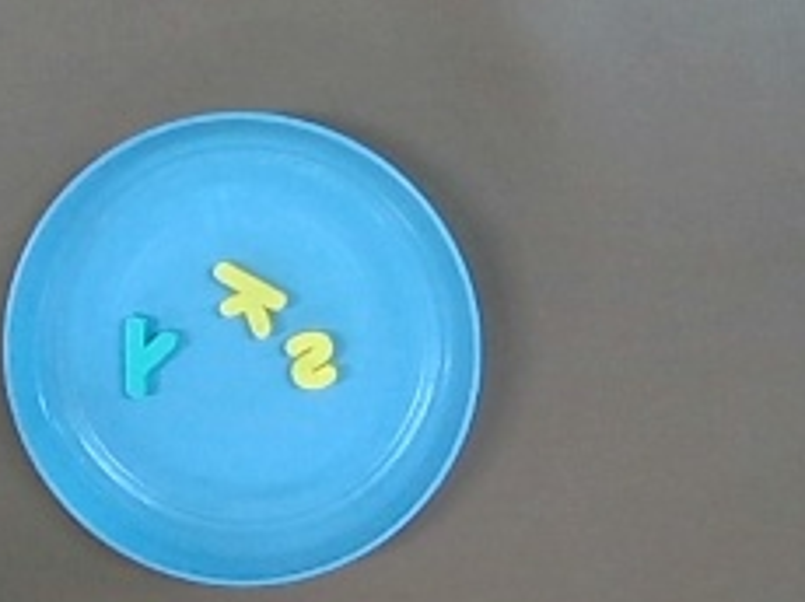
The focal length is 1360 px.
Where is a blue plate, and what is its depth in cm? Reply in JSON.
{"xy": [246, 481], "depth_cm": 58.1}
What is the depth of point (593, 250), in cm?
58.0
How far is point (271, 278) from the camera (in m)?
0.576
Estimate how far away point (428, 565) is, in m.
0.587
